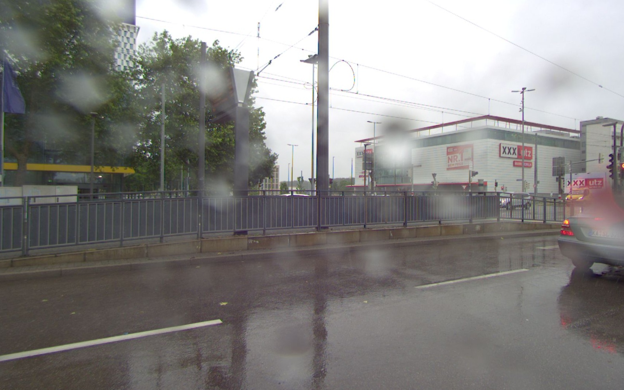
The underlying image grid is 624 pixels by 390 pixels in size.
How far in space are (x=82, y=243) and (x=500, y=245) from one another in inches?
478

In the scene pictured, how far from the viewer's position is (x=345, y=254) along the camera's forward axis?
8.94 m

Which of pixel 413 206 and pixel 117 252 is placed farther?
pixel 413 206

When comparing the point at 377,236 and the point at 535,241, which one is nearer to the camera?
the point at 535,241

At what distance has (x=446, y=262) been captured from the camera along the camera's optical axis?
11619 millimetres

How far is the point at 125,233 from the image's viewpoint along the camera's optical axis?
712 centimetres

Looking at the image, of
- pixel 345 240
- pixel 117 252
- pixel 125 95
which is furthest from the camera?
pixel 125 95

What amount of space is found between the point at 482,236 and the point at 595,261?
205 inches

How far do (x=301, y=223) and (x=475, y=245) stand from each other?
20.5ft

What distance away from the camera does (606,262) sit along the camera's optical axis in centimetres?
630

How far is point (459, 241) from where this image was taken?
1054 cm

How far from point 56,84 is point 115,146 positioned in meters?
7.82

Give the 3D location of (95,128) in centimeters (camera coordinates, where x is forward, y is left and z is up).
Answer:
(2951, 1670, 490)

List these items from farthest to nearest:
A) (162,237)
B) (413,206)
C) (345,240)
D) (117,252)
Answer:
(413,206) → (345,240) → (162,237) → (117,252)

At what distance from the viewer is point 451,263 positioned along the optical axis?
11677 mm

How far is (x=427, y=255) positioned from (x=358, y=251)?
2.77 m

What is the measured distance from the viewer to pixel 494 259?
12.9m

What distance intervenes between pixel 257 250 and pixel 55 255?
11.4 feet

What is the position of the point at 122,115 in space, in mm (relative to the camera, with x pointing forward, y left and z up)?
(32865, 16250, 6594)

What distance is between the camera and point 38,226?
6.46 m

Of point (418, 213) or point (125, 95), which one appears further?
point (125, 95)

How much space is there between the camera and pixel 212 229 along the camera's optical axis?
26.1ft

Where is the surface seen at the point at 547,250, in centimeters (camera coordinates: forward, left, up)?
(703, -431, -97)
